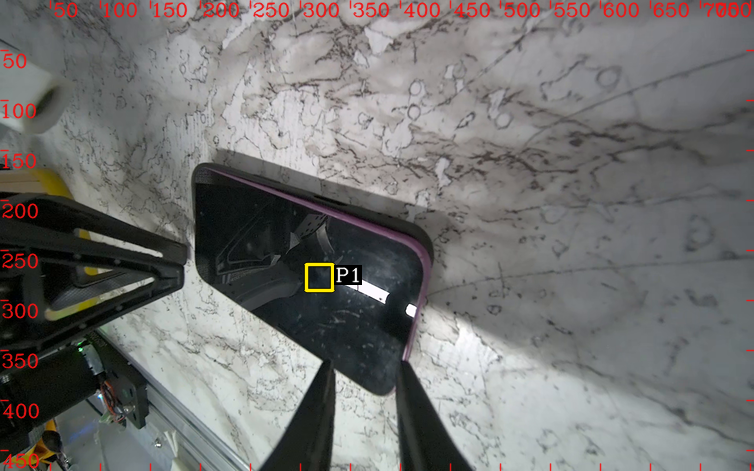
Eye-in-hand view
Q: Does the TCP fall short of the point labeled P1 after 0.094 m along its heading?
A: no
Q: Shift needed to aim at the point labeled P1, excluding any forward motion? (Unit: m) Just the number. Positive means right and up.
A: (-0.021, 0.011)
